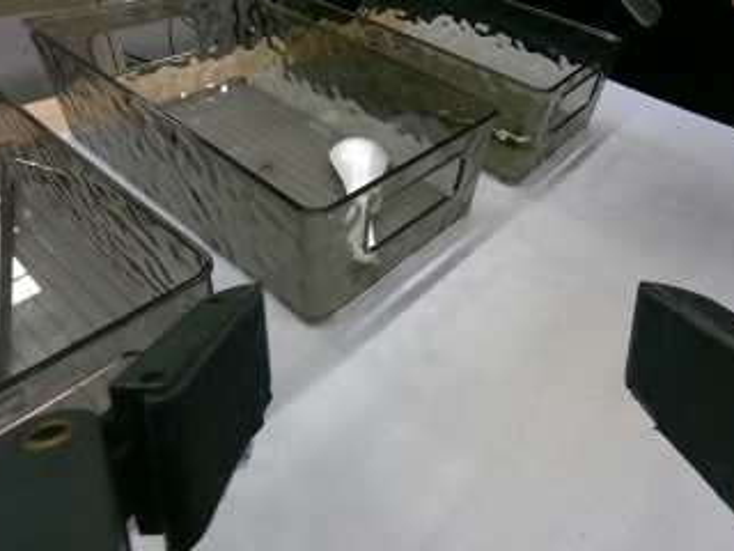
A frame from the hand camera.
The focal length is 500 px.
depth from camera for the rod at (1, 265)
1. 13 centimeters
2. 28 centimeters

2. 28 centimeters

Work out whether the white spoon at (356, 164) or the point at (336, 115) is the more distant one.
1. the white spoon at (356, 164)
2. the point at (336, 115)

2. the point at (336, 115)

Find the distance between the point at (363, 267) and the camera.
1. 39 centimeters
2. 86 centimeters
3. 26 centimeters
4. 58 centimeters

3. 26 centimeters

